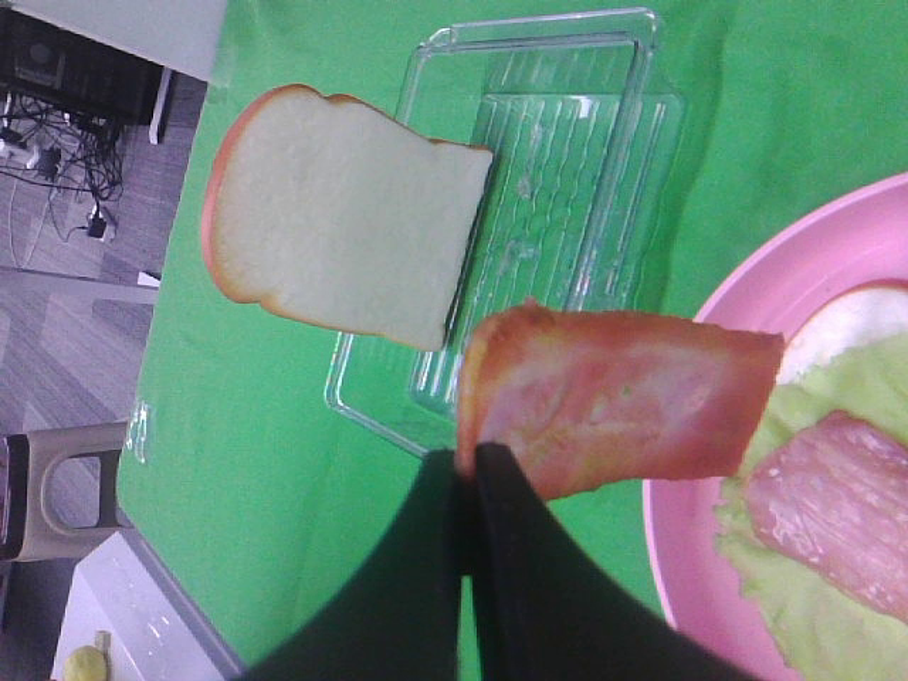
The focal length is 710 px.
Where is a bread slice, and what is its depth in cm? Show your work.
Pixel: (338, 213)
Edge pixels: (309, 323), (367, 105)
Size in the image = √((367 − 309)² + (323 − 105)²) = 226 px
True size ≈ 10.0 cm
Distance = focal length × true size ÷ size in the image = 710 × 10.0 ÷ 226 = 31.4 cm
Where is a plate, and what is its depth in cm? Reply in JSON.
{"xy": [849, 244], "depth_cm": 23.1}
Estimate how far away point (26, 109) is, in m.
2.722
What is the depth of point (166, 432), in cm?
57.8
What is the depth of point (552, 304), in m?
0.328
